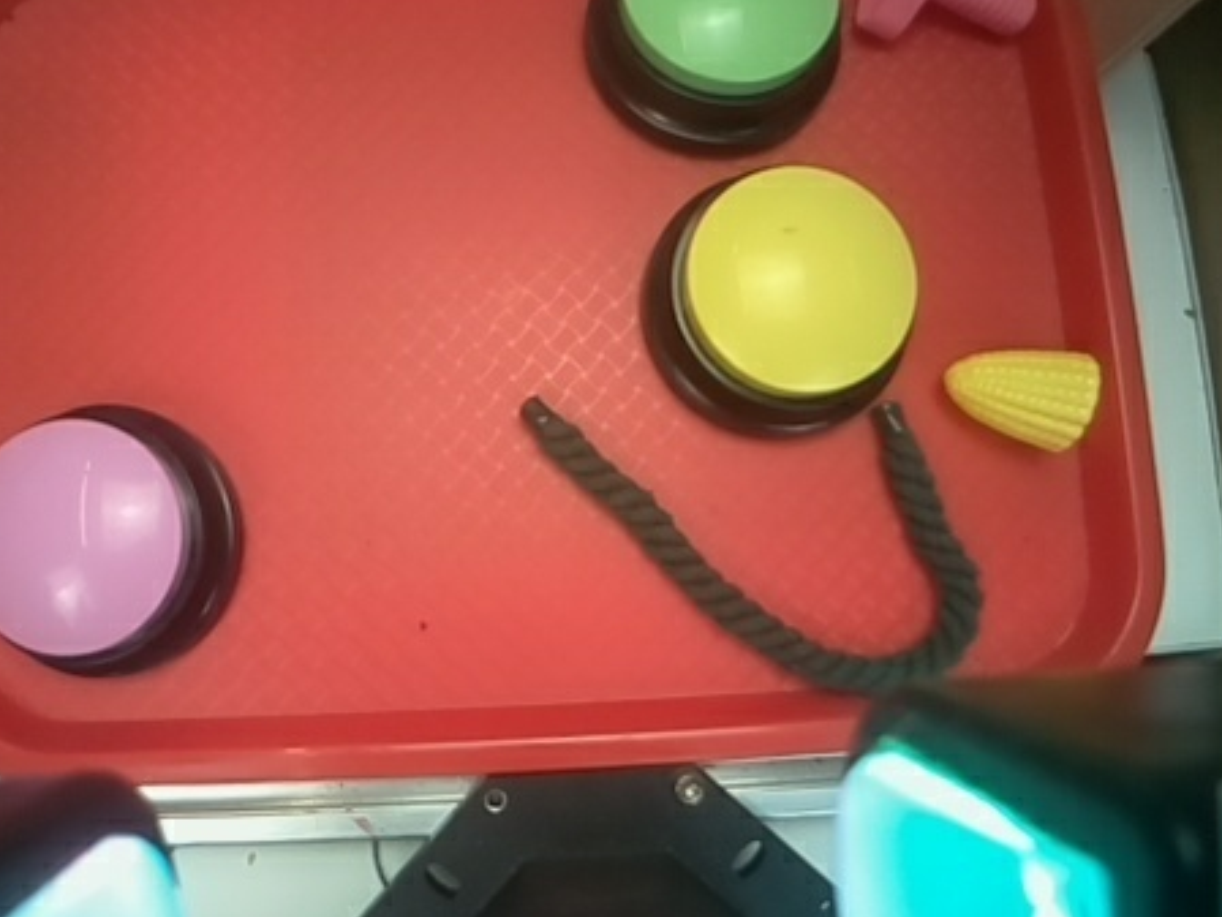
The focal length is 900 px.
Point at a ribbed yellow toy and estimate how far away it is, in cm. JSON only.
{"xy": [1027, 398], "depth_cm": 28.1}
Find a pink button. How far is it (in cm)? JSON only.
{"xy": [85, 537], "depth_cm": 25.3}
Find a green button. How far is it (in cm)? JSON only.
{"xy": [728, 1], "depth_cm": 28.1}
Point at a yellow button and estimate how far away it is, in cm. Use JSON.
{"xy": [798, 284], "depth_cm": 26.9}
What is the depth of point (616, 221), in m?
0.311
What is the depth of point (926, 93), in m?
0.313
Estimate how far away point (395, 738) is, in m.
0.284
